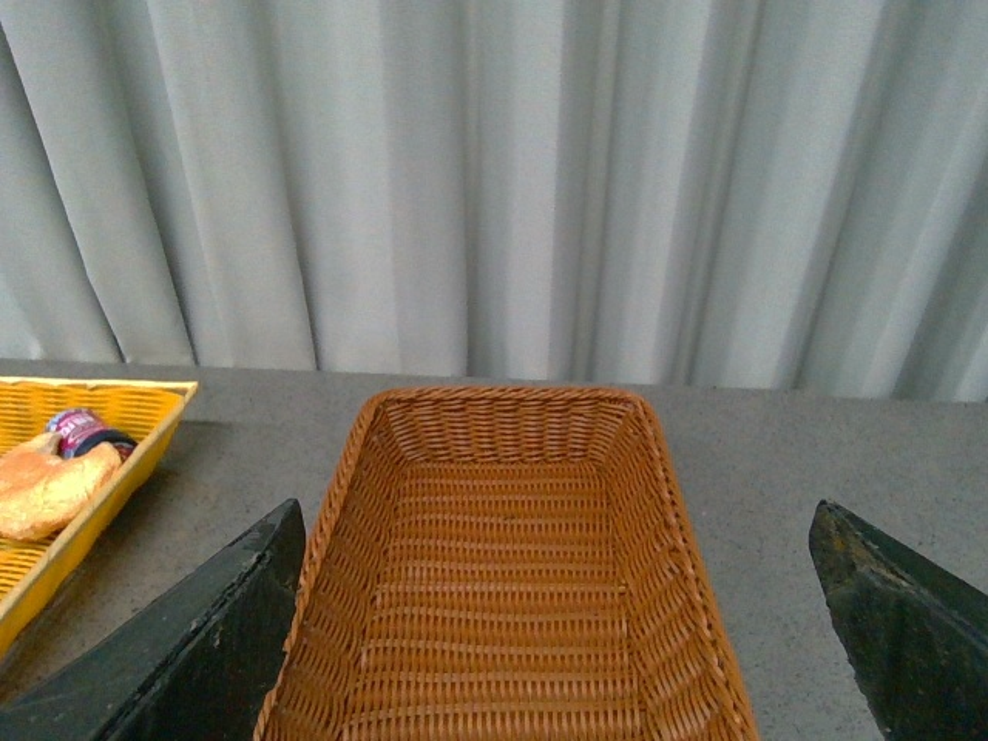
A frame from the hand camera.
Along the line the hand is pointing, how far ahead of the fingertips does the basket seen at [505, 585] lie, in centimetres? Close to 21.8 cm.
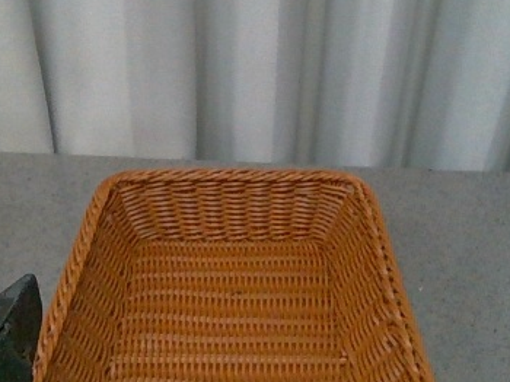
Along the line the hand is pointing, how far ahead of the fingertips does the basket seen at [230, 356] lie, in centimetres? Close to 21.8 cm.
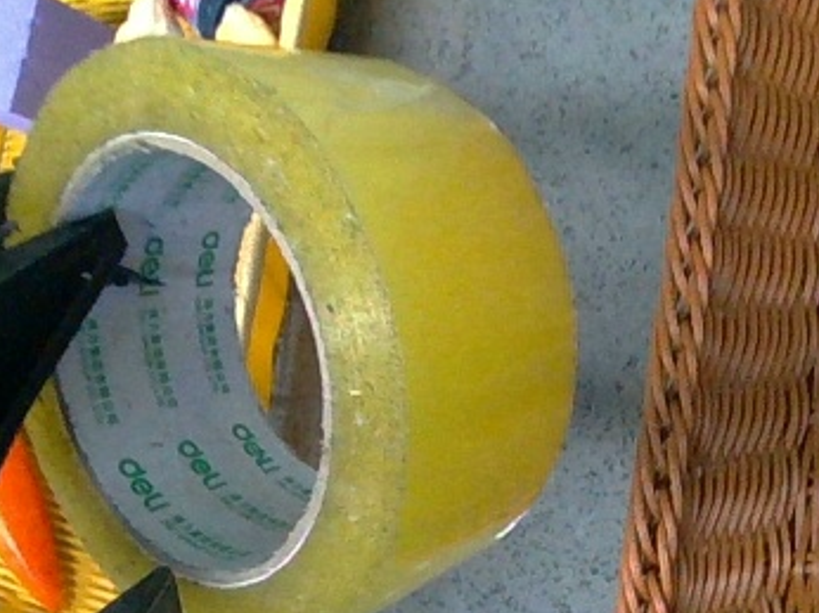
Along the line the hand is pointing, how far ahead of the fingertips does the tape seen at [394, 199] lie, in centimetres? Close to 6.7 cm.
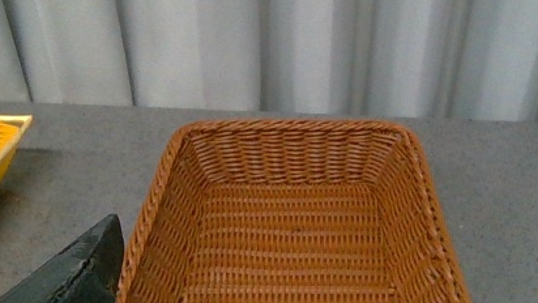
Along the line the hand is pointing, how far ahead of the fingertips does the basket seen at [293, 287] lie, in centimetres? Close to 21.7 cm.
